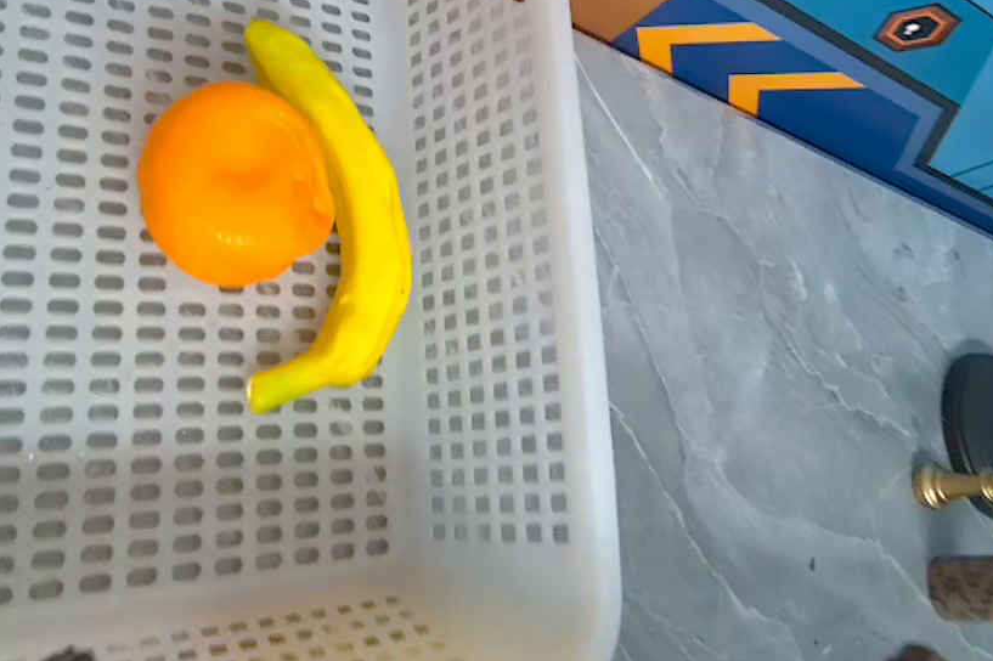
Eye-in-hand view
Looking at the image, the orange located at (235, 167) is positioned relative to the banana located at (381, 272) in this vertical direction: up.
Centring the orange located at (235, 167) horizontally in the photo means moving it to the right.
